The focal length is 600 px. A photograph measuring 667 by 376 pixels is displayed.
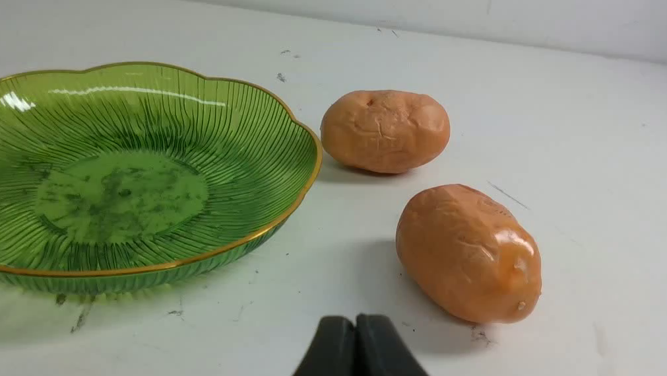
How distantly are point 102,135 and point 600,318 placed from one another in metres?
0.366

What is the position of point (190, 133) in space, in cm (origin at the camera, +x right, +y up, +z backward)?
(-10.9, 4.2, -46.2)

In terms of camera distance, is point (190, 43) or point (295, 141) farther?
point (190, 43)

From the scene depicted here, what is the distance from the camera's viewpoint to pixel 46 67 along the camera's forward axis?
1.821 feet

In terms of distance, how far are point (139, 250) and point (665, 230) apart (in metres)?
0.366

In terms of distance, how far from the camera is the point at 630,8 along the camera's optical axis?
70.6cm

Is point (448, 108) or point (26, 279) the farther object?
point (448, 108)

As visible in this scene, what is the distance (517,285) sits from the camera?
0.297 m

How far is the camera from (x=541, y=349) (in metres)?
0.330

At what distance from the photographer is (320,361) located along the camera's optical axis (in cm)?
9.4

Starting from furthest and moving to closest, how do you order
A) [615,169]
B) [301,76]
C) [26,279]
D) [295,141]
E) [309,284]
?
[301,76]
[615,169]
[295,141]
[309,284]
[26,279]

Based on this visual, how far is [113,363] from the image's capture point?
0.295 meters

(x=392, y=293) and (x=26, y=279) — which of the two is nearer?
(x=26, y=279)

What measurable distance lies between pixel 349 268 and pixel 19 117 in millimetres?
264

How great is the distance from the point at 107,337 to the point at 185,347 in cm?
4.1

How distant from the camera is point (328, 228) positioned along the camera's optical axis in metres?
0.399

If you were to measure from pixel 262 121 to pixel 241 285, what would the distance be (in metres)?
0.147

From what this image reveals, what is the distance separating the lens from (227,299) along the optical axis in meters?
0.338

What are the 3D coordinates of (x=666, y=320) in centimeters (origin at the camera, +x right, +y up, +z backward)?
(20.0, -8.0, -35.8)

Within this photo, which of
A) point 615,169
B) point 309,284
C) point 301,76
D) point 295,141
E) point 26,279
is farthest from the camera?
point 301,76

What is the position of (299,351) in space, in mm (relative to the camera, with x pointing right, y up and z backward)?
(-18, -86, -312)

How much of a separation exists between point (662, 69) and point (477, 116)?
311 millimetres

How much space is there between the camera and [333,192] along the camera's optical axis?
43.5 centimetres
